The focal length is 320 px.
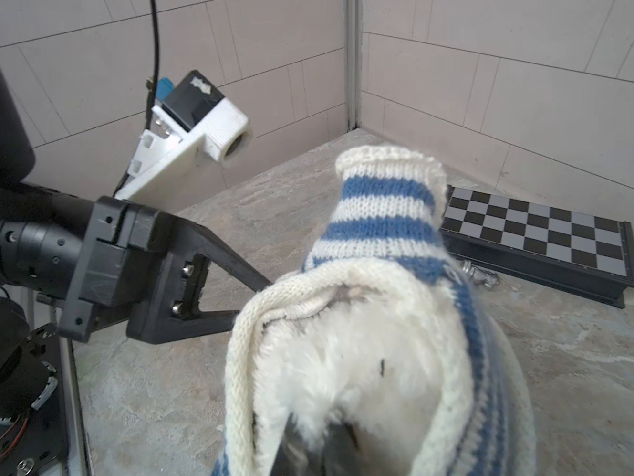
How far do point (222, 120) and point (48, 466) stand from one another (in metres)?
0.40

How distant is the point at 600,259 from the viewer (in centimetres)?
43.1

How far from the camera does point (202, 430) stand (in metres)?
0.35

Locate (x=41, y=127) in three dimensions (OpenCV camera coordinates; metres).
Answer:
(-0.459, -0.173, 0.523)

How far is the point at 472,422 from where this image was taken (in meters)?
0.08

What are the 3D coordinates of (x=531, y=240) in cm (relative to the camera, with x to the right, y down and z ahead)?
(30.2, 0.4, 46.5)

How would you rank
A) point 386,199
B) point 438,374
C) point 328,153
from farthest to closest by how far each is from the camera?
point 328,153, point 386,199, point 438,374

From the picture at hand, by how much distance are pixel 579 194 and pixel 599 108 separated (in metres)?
0.12

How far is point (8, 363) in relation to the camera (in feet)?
1.10

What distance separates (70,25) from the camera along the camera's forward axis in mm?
491

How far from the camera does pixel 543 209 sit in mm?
506

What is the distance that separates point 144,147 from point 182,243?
63 mm

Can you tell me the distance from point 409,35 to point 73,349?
0.78 meters

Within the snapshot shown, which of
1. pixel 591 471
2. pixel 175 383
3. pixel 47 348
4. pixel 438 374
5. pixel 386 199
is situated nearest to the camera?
pixel 438 374

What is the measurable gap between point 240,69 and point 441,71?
0.40m

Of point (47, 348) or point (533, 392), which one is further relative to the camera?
point (47, 348)

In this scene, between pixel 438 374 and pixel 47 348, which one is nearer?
pixel 438 374

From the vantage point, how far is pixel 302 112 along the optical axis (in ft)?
2.62

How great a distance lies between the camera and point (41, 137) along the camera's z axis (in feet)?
1.73

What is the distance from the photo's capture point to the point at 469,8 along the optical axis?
55.1 cm

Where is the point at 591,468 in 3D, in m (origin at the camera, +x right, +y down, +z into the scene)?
(0.259, 0.202, 0.308)

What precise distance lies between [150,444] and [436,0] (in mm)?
767
